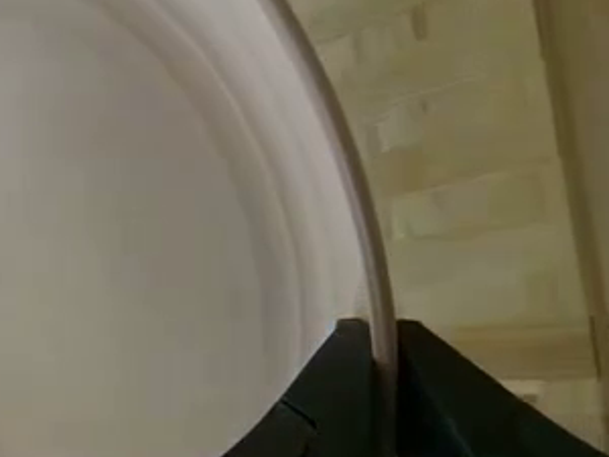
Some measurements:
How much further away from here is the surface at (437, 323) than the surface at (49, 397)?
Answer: 3.1 cm
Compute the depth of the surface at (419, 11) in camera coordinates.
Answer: 18.6 cm
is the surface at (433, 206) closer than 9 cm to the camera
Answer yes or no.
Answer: no
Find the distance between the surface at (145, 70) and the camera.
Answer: 12.9 cm
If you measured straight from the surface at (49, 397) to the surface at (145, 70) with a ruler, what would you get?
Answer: 8.0 cm
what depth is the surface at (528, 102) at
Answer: 16.7 cm
